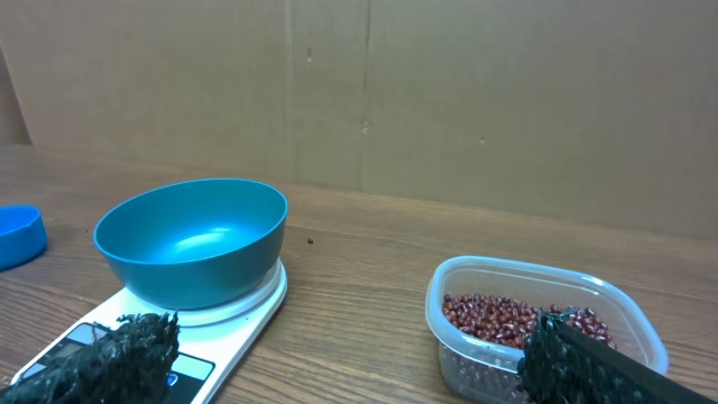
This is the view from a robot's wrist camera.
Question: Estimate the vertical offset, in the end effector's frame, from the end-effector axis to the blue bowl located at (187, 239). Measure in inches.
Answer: 5.2 in down

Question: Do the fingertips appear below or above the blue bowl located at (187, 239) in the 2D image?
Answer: below

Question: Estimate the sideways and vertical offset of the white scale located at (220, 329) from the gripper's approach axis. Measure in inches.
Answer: 4.6 in to the left; 6.3 in down

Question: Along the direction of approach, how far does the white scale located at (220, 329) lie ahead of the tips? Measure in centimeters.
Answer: 16.5 cm

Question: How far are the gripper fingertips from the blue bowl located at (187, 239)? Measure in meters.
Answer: 0.355 m

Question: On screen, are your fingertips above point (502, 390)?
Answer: yes

